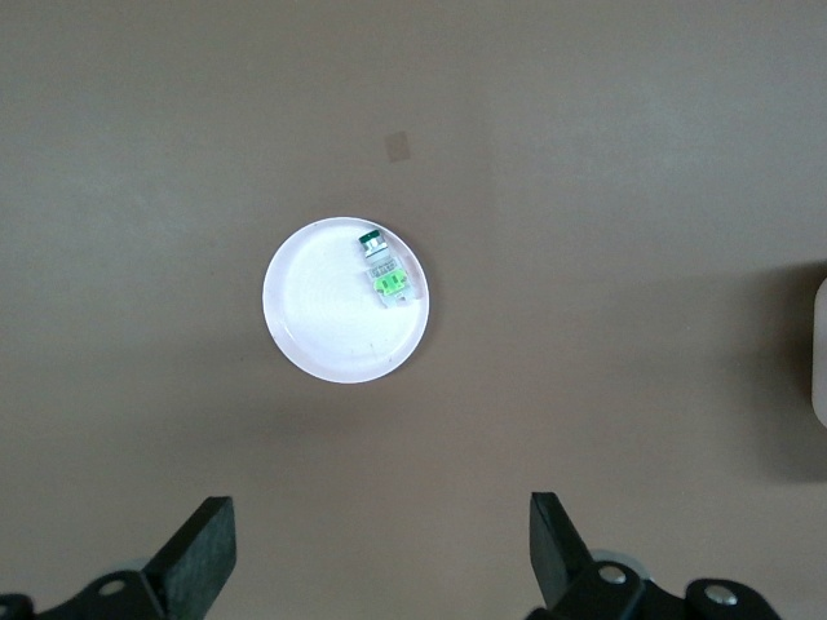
For a product photo, which of the green-and-white component or the white plate at pixel [331, 323] would need the bigger light tent?
A) the green-and-white component
B) the white plate
B
When sorting by increasing size, is it an error if the green-and-white component comes earlier than the white plate at pixel [331, 323]?
A) no
B) yes
A
